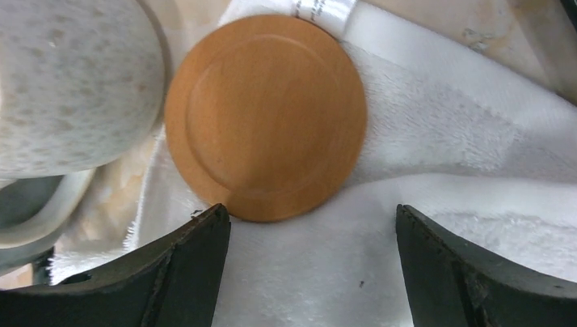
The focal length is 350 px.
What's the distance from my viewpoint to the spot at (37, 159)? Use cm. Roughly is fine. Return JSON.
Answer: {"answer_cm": 14}
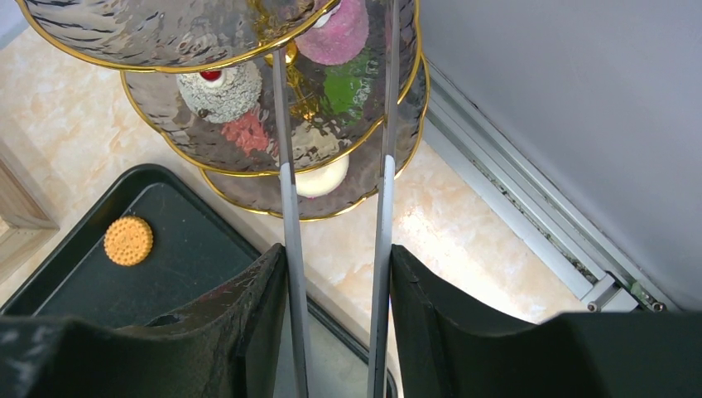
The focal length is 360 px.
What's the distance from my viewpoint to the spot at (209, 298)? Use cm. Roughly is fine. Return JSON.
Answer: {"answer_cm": 9}
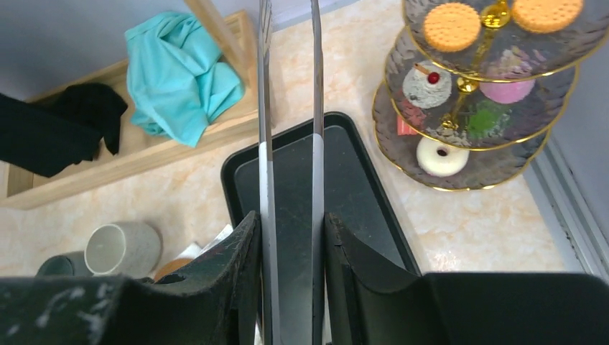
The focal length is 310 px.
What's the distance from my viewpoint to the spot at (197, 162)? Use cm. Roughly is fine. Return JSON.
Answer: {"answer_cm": 58}
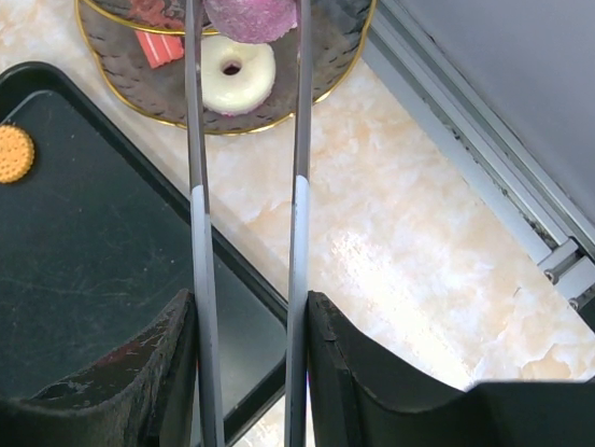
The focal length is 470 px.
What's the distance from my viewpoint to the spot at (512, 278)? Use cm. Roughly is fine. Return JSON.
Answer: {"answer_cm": 38}
